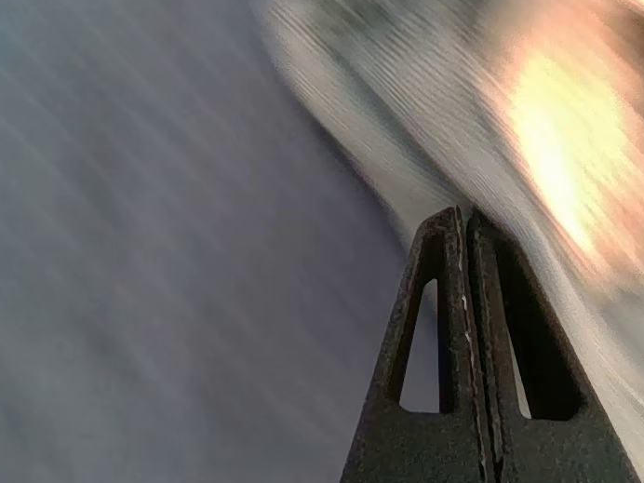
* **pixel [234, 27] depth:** 137 millimetres
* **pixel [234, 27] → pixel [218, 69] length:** 10 millimetres
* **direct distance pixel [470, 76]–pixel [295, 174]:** 45 millimetres
